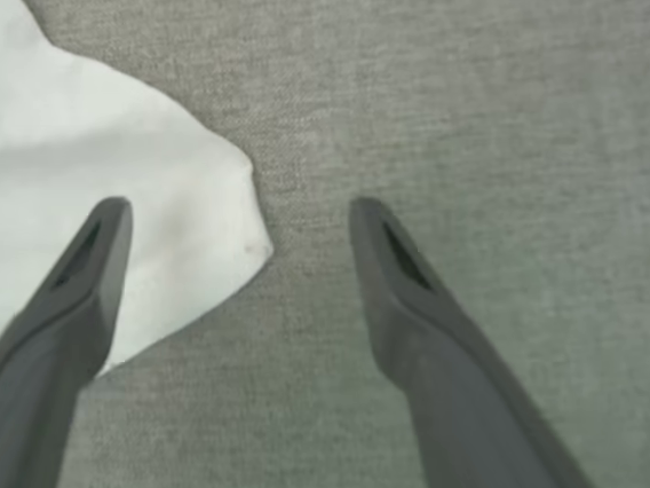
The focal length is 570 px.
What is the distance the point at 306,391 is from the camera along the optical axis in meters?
0.129

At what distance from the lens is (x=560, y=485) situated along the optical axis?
0.223ft

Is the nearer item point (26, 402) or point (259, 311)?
point (26, 402)

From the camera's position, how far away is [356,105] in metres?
0.129

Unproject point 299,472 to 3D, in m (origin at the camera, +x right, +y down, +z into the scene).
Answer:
(-0.006, 0.050, 0.130)

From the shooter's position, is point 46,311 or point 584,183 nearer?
point 46,311

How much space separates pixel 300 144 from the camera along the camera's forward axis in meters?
0.128

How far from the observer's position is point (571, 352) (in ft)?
0.429

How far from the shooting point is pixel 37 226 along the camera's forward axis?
12.2 cm

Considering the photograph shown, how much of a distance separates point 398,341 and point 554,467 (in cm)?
2.6

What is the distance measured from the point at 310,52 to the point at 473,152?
0.043 m

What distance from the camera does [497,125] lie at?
0.130 metres

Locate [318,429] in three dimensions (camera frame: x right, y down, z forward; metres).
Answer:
(-0.002, 0.041, 0.130)

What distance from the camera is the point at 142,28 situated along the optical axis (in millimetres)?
125

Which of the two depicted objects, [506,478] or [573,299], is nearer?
[506,478]

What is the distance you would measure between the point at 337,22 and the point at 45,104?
0.231 feet

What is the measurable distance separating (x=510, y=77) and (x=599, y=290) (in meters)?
0.050

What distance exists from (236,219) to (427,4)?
0.218 ft

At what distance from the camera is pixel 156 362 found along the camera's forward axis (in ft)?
0.418

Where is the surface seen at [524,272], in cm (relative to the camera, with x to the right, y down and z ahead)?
(4.2, 0.6, 13.0)

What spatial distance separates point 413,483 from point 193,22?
0.115 meters
